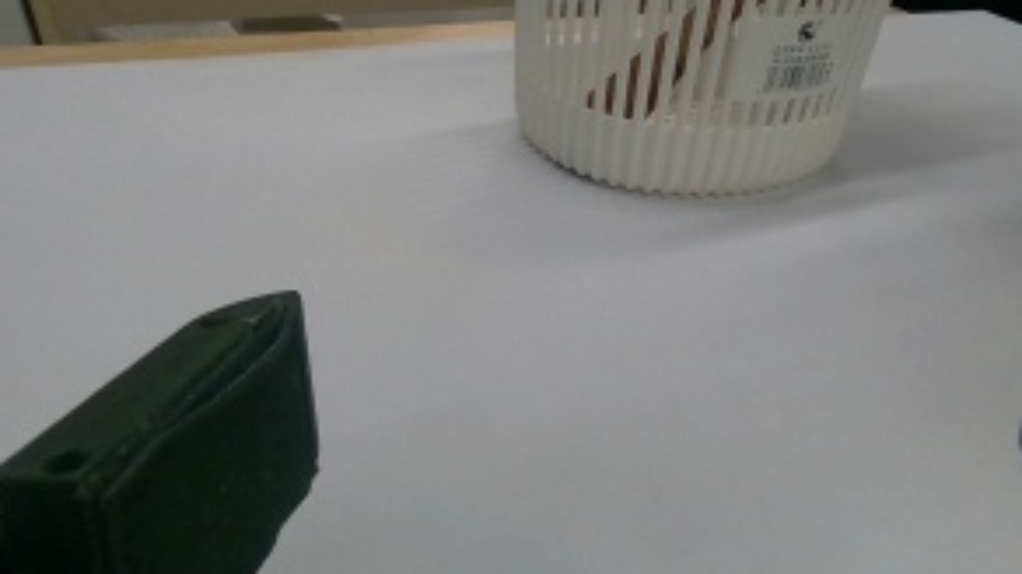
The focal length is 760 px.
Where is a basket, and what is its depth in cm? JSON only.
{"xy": [698, 22], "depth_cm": 25.7}
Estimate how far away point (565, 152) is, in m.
0.304
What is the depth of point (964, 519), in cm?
18.1
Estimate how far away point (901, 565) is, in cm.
16.9
